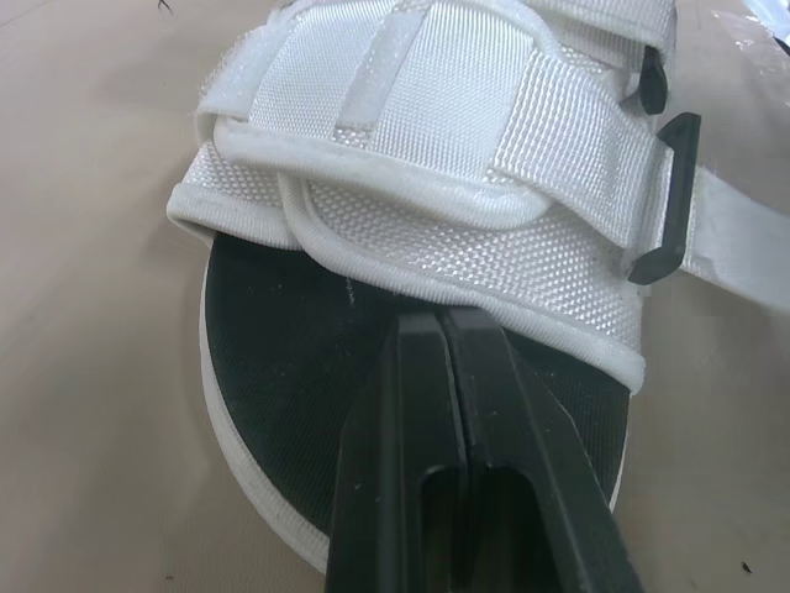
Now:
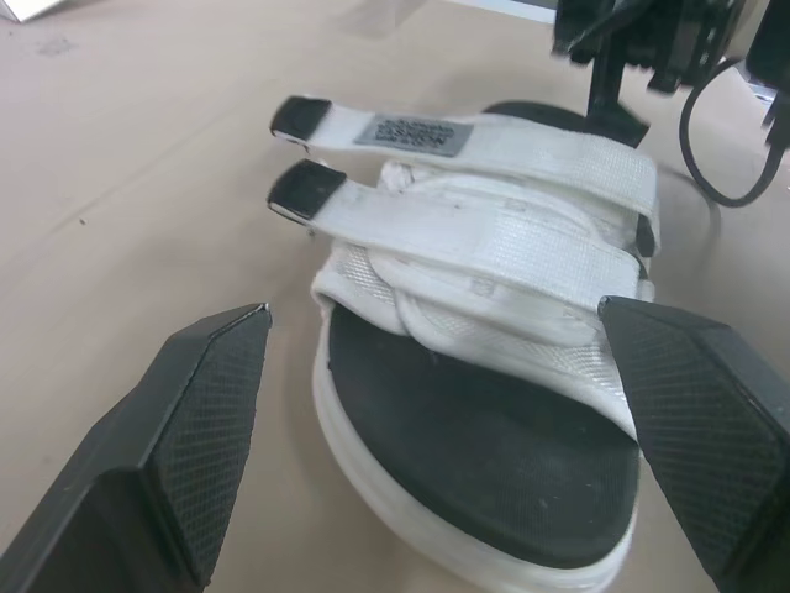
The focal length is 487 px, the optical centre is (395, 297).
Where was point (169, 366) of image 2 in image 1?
on the gripper
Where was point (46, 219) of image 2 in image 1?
out of view
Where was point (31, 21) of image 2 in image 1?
out of view
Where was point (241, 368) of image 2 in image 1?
on the gripper
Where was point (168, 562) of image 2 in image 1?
on the gripper
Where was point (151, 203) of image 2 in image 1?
out of view
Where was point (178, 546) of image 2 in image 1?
on the gripper
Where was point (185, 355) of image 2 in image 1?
on the gripper
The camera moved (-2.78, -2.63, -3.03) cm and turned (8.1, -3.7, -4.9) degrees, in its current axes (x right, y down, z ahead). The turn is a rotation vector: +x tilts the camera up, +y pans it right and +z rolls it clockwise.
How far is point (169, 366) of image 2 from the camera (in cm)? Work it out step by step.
Same point in image 1: it moves with the camera, so can't triangulate
Depth ≈ 6.8 cm
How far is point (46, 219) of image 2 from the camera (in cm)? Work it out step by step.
Same point in image 1: out of view, so can't triangulate
Depth ≈ 21.5 cm
